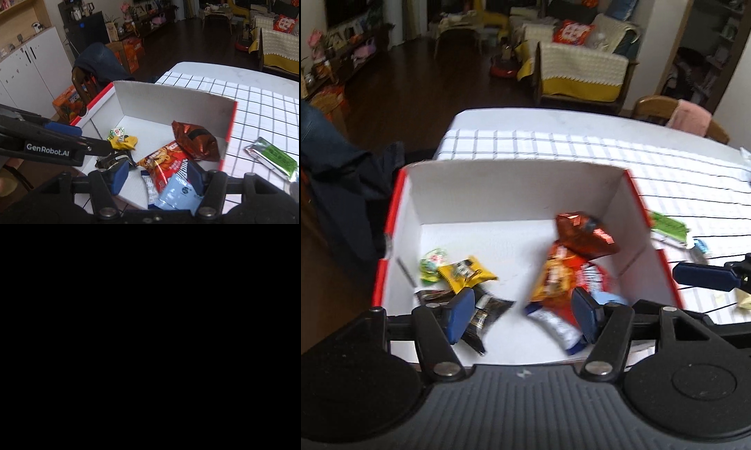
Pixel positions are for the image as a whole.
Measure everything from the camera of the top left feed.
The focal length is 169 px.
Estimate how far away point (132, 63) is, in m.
2.104
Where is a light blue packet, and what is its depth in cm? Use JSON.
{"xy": [178, 194], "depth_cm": 24.1}
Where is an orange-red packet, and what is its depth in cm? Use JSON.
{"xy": [162, 162], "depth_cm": 27.4}
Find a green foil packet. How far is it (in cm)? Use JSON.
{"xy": [275, 158], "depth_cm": 26.7}
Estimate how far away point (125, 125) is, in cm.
42.4
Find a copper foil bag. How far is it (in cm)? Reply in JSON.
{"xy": [196, 142], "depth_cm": 27.0}
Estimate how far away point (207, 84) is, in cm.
49.2
